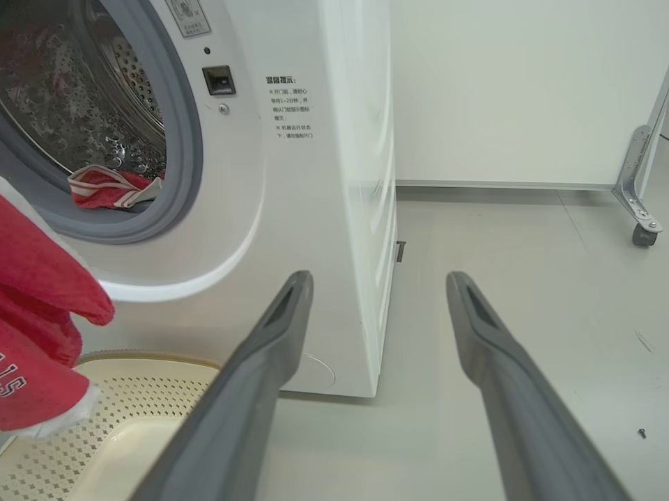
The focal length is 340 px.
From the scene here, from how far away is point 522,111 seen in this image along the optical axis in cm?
77.6

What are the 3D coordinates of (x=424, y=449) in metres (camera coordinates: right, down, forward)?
(0.128, 0.285, 0.464)

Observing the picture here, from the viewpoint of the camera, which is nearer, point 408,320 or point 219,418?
point 219,418

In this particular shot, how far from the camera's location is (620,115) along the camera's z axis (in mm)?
727

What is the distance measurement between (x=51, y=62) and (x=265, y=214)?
0.543 metres

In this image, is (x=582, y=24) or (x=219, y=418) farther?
(x=582, y=24)

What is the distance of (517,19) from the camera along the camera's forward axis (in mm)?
678

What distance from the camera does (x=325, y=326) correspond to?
42.2cm

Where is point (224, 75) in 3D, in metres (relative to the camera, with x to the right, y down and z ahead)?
(-0.086, -0.137, 0.286)

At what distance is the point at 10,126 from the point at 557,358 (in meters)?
0.861

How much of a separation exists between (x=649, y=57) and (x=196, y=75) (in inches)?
34.38

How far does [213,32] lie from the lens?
0.269 m

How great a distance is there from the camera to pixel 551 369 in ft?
1.752

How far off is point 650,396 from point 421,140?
0.706 meters

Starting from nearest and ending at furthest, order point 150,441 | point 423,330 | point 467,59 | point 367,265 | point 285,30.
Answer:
1. point 285,30
2. point 367,265
3. point 150,441
4. point 423,330
5. point 467,59

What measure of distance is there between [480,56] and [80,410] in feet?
2.896

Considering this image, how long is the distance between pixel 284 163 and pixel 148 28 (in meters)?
0.136

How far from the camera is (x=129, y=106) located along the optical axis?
28.44 inches

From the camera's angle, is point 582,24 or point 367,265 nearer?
point 367,265

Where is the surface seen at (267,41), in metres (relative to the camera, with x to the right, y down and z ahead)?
(-0.045, -0.143, 0.249)

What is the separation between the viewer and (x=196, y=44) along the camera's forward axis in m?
0.277

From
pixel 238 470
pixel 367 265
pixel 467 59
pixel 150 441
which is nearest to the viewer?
pixel 238 470

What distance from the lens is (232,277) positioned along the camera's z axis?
1.301 feet
